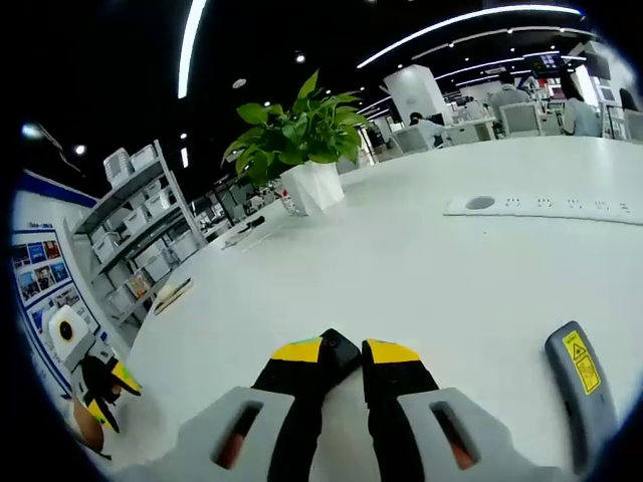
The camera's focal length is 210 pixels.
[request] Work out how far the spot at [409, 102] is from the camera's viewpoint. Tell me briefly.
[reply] The depth of the spot at [409, 102] is 4.206 m.
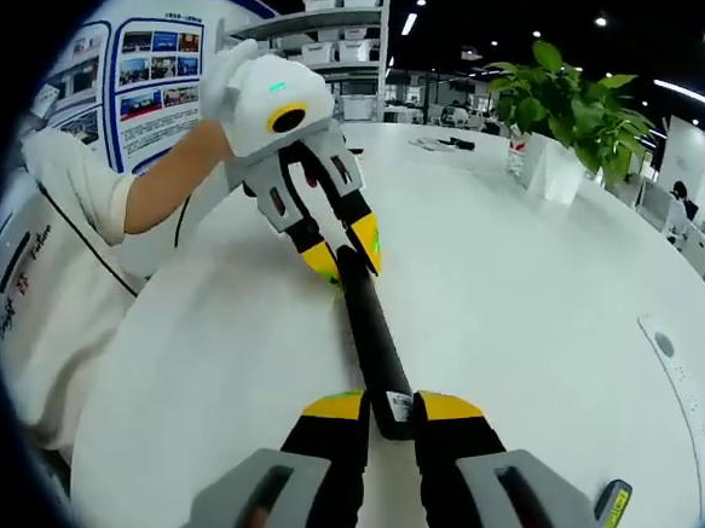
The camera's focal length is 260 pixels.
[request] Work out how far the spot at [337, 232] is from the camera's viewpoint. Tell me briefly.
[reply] The depth of the spot at [337, 232] is 0.291 m.
